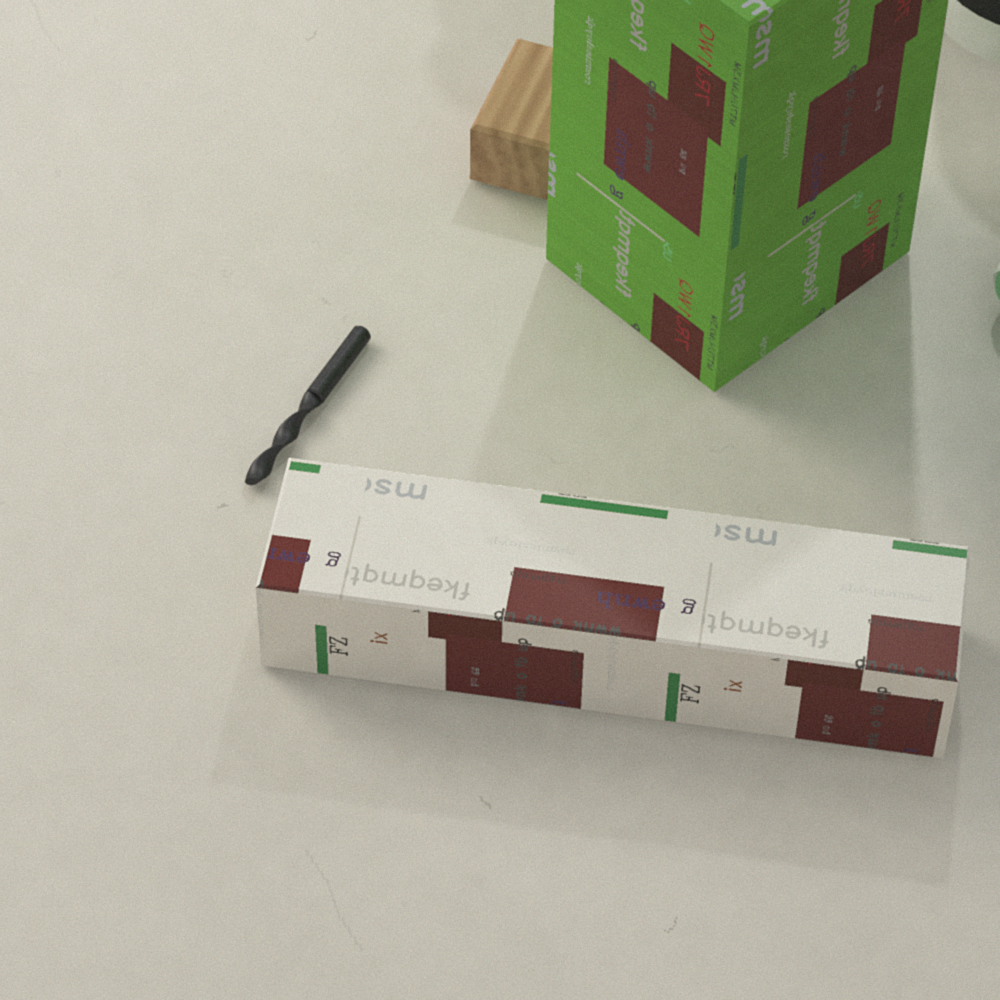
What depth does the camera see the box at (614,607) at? 32.5 inches
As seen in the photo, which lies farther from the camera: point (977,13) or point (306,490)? Point (977,13)
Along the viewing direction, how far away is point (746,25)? 31.9 inches
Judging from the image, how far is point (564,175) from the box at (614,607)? 5.6 inches
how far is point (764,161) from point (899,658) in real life 5.2 inches
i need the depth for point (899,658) 32.2 inches
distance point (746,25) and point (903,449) 5.7 inches
